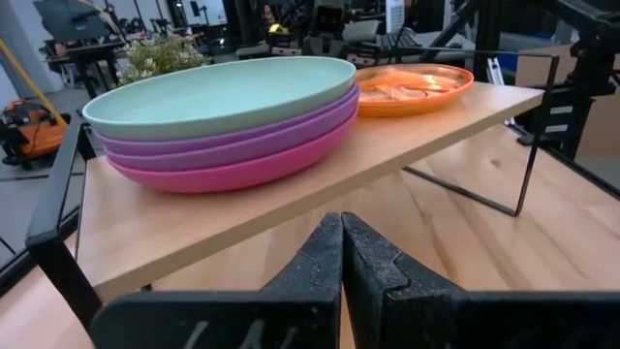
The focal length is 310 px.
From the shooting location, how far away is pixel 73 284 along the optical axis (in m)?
0.13

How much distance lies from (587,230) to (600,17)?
1.884 ft

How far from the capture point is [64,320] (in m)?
0.31

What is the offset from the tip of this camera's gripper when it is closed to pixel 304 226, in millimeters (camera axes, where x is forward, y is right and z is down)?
(289, -20, 42)

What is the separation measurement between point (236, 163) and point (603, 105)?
7.762 ft

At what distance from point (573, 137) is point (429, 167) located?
1.544 ft

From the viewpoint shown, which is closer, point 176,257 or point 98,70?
point 176,257

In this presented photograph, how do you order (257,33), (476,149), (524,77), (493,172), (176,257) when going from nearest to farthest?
(176,257), (493,172), (476,149), (257,33), (524,77)

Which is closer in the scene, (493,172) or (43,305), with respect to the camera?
(43,305)

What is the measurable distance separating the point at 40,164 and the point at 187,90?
394.4cm

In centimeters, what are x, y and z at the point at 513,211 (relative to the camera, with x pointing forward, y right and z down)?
(36.8, 23.8, 4.0)

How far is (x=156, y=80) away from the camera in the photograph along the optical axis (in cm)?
28.4

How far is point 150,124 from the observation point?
157 millimetres

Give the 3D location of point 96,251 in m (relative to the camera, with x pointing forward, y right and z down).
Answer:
(0.160, -0.111, 0.038)

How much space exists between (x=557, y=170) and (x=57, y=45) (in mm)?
4831

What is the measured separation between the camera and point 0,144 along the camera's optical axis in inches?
121.13

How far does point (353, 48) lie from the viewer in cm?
51.7

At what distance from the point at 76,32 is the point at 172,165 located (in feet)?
15.24

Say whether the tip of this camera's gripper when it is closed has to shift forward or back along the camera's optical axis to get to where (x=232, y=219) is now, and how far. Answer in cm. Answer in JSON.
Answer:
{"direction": "forward", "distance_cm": 6.2}

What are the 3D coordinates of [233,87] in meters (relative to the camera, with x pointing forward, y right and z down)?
(0.316, -0.079, -0.091)

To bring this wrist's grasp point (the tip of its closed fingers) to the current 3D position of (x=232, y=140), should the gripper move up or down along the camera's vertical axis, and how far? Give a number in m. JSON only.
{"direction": "up", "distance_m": 0.039}

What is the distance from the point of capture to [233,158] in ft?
0.55

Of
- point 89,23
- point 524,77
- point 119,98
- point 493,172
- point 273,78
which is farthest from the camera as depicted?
point 89,23

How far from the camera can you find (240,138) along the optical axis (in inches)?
6.40

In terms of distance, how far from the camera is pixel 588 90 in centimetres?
67.7

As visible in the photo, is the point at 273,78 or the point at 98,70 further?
the point at 98,70

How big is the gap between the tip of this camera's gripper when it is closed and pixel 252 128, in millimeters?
81
